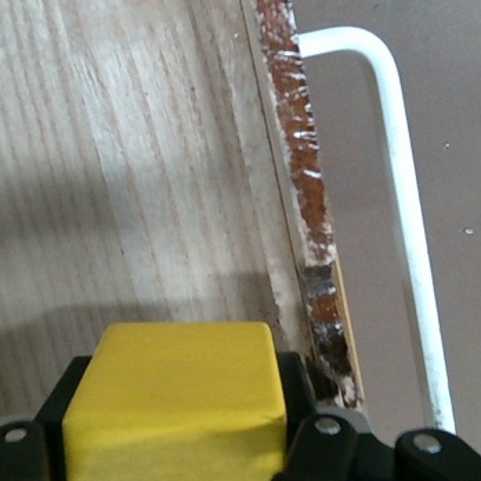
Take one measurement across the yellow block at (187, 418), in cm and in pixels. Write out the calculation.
Actual size ≈ 4.9 cm
Edges: (64, 418), (285, 418)
Apparent size = 285 - 64 = 221 px
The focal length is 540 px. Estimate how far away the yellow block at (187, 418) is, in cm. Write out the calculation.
Depth = focal length · actual size / apparent size = 540 · 4.9 / 221 = 12.0 cm
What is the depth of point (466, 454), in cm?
10.4
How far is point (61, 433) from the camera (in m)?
0.120
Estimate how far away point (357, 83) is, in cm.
31.2
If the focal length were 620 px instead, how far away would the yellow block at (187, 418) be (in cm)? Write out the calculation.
Depth = focal length · actual size / apparent size = 620 · 4.9 / 221 = 13.7 cm
